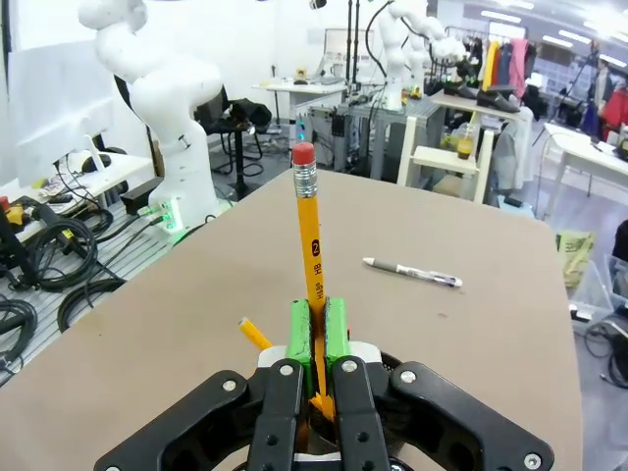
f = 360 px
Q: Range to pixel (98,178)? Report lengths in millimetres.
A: approx. 937 mm
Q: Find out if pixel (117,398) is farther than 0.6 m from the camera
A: no
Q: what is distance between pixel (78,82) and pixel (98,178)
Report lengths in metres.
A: approx. 0.321 m
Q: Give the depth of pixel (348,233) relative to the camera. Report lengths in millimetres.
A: approx. 577 mm
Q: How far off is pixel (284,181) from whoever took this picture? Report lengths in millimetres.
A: approx. 755 mm
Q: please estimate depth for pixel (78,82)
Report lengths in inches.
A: approx. 33.8 in
